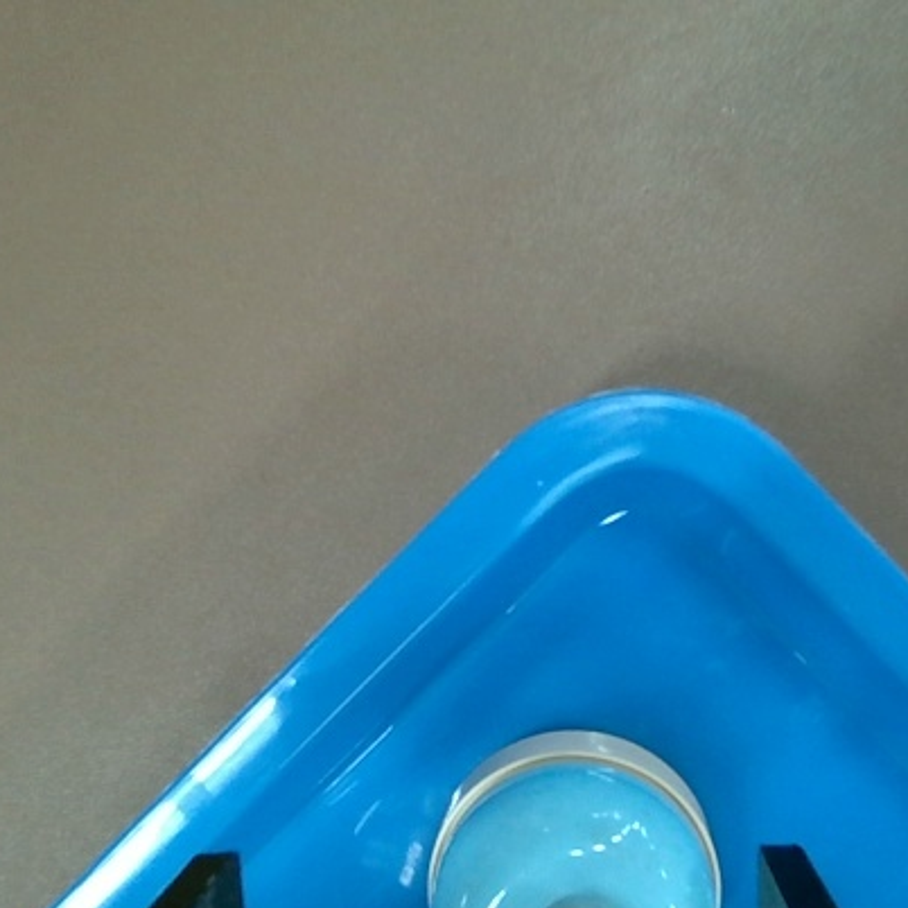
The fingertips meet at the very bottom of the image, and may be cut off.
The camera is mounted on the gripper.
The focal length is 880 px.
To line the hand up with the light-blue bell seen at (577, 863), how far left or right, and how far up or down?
Right by 14 mm; down by 1 mm.
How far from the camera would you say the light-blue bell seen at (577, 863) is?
165 mm.
